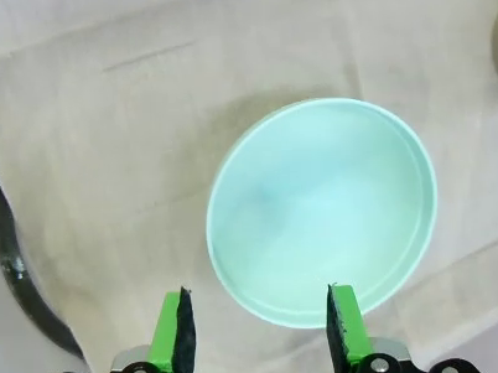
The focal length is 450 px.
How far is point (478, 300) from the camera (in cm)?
31.2
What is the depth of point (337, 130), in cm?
22.5
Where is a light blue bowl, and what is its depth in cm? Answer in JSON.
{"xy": [323, 196], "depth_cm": 24.9}
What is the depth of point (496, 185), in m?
0.29
